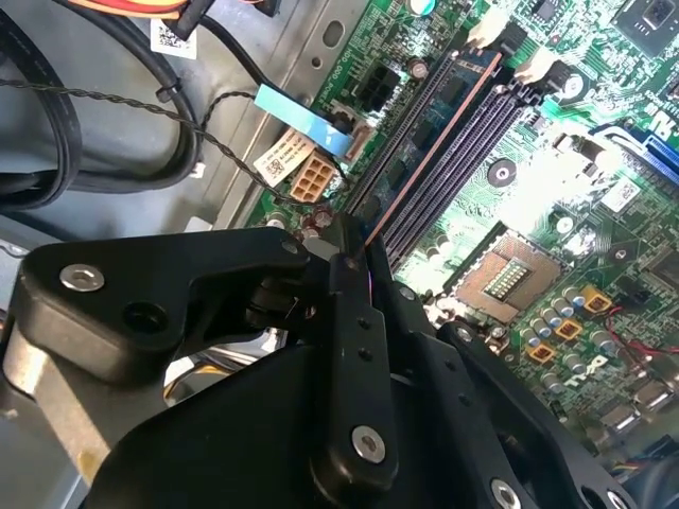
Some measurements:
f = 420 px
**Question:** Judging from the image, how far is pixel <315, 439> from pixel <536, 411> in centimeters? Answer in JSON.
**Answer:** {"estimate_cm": 5.6}

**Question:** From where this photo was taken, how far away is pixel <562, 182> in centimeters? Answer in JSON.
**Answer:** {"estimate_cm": 17.4}

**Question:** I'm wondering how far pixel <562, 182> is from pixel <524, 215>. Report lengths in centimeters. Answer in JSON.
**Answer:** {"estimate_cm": 2.0}

